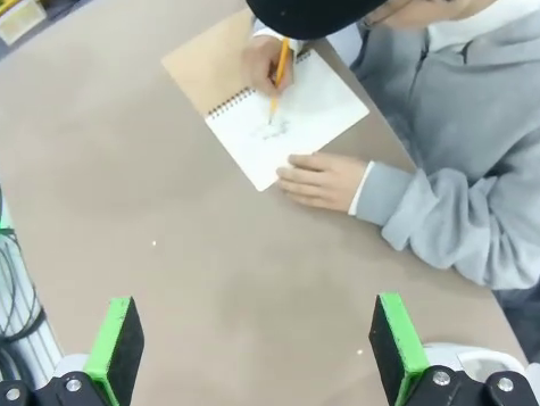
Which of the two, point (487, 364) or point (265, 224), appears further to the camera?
point (265, 224)

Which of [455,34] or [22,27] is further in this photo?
[22,27]

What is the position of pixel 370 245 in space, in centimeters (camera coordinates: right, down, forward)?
(13.9, 5.9, 56.5)

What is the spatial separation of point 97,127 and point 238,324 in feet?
1.24

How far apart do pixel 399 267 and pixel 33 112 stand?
65.3cm

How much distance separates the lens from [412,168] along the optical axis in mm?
590

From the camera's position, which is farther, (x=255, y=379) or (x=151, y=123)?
(x=151, y=123)

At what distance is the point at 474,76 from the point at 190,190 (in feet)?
1.37

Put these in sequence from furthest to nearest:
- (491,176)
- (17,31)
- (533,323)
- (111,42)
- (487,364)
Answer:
1. (17,31)
2. (533,323)
3. (111,42)
4. (491,176)
5. (487,364)

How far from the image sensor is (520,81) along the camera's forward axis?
402 millimetres

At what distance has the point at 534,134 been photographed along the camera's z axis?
40.6 centimetres

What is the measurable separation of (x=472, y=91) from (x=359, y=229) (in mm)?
244

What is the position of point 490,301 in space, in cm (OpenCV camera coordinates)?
(32.4, 14.6, 54.0)

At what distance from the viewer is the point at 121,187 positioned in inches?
23.53

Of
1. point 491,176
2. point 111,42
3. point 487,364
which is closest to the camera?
point 487,364

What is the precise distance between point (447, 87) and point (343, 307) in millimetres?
335

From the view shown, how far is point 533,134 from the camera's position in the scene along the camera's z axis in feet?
1.34

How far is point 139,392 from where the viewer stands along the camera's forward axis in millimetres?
528

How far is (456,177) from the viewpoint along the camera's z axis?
52.1cm

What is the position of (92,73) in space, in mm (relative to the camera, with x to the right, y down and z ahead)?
(-307, -222, 646)

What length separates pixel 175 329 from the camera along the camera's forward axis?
21.56 inches

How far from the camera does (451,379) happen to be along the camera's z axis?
8.8cm

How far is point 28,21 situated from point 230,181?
5.659 feet
